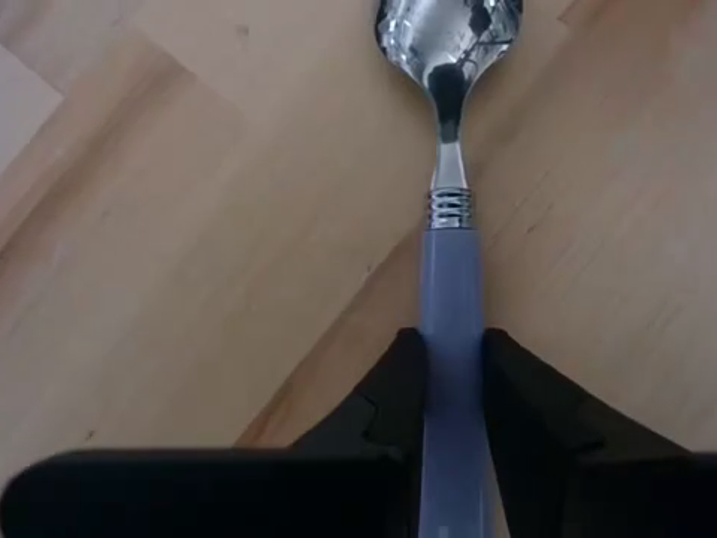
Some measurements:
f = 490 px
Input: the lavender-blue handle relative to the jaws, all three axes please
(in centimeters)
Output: 0.3 left, then 1.9 down, then 2.6 back
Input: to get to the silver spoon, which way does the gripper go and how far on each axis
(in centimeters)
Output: 0.5 left, then 6.6 up, then 0.6 forward
